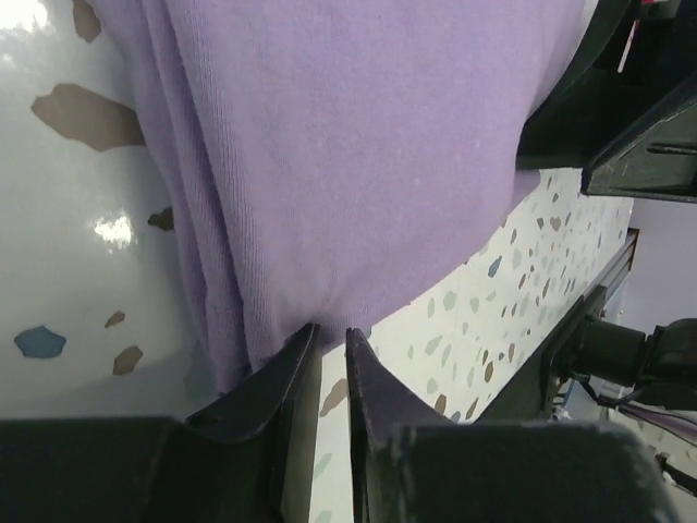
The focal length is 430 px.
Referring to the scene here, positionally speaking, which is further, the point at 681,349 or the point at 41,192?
the point at 681,349

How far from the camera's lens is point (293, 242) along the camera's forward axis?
12.9 cm

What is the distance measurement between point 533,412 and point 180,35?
1.460ft

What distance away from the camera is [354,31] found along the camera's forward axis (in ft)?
0.430

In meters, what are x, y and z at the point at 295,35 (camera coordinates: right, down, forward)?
(-0.016, -0.063, 0.115)

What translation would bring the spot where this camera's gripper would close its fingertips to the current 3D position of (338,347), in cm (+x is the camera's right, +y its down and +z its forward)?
(0.1, 0.8, 2.1)

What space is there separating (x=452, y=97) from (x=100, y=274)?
141mm

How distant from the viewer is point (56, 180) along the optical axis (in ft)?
0.295

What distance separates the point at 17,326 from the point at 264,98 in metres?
0.078

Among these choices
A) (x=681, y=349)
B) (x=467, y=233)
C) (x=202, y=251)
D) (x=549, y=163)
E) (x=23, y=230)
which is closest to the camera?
(x=23, y=230)

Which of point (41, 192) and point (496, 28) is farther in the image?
point (496, 28)

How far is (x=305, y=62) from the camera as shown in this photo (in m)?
0.120

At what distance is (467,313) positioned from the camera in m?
0.266

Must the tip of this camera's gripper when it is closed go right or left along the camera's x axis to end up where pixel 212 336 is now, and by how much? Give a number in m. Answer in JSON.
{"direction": "left", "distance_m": 0.032}

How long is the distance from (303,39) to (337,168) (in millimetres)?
39

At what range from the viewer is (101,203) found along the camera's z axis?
9.8 cm

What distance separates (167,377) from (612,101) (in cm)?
27.4

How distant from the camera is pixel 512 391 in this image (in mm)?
368

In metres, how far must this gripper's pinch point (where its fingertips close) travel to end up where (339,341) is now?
0.018

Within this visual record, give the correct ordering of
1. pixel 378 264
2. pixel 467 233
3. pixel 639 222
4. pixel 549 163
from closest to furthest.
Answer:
pixel 378 264, pixel 467 233, pixel 549 163, pixel 639 222

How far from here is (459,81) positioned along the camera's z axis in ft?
0.564

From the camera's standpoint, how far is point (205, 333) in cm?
12.1

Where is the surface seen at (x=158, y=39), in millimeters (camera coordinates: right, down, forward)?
(-44, -50, 93)

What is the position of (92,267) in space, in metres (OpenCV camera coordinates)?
(-0.062, 0.001, 0.099)

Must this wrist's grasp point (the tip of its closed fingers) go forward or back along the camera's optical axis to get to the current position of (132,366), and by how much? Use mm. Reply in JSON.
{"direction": "back", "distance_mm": 36}

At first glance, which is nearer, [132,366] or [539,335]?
[132,366]

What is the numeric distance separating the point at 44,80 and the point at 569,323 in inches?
19.22
